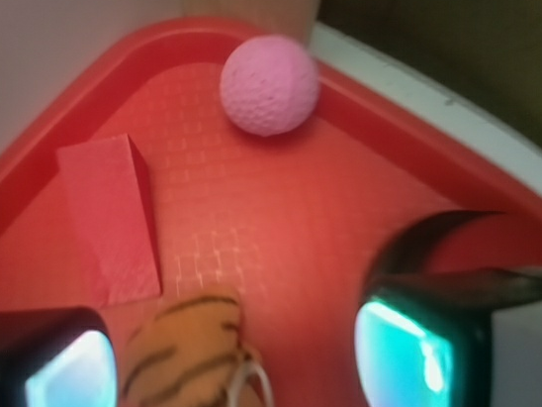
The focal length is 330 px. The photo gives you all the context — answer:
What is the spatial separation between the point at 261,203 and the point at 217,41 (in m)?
0.086

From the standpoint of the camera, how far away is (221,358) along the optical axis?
92mm

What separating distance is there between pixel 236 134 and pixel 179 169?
3.2 centimetres

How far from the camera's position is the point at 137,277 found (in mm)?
125

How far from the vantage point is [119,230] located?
123 mm

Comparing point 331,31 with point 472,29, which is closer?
point 472,29

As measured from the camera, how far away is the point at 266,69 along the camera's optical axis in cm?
12.3

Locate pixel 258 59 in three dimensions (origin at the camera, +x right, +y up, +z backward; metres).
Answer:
(-0.004, 0.054, -0.123)

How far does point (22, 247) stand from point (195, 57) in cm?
12.4

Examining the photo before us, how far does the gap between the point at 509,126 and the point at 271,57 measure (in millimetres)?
137

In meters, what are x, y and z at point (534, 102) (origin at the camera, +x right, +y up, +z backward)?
(0.134, 0.051, -0.164)

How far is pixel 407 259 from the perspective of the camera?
11.8 centimetres

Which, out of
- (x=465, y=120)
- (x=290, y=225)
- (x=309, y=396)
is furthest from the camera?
(x=465, y=120)

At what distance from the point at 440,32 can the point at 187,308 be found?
18.2 cm

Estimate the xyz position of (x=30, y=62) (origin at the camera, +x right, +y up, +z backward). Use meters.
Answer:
(-0.104, 0.062, -0.127)

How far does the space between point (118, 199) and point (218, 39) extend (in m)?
0.095

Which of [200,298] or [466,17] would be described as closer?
[200,298]

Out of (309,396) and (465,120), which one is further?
(465,120)

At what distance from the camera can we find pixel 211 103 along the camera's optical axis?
16.0cm

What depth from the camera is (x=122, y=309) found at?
0.125m

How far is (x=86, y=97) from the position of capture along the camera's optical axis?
0.475 feet

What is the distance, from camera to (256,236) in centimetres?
13.9

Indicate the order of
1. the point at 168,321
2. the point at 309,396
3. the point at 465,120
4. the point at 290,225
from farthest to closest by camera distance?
1. the point at 465,120
2. the point at 290,225
3. the point at 309,396
4. the point at 168,321
